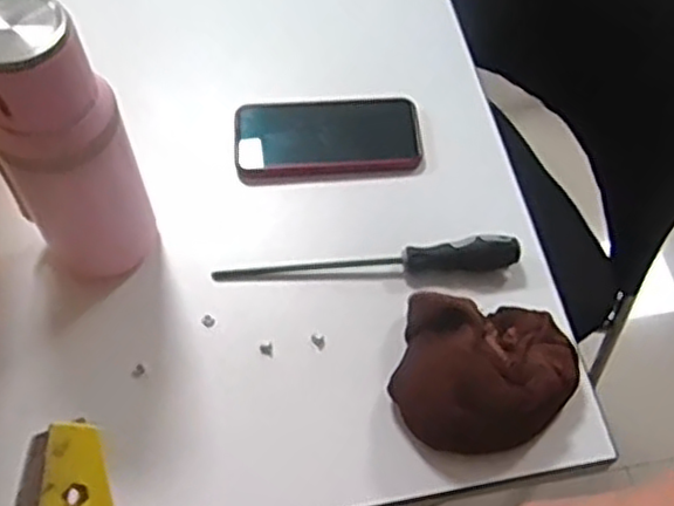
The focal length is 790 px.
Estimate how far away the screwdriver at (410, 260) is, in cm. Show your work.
Edges: (212, 272), (518, 262)
Actual span across the line of sight ≈ 23.8 cm
Span in pixels = √((518 - 212)² + (272 - 262)²) = 306 px
Distance from the camera = focal length × actual span / span in pixels = 790 × 23.8 / 306 = 61.4 cm
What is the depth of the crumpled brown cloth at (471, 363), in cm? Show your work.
Edges: (390, 376), (581, 376)
Actual span across the line of sight ≈ 13.4 cm
Span in pixels = 581 - 390 = 191 px
Distance from the camera = focal length × actual span / span in pixels = 790 × 13.4 / 191 = 55.4 cm
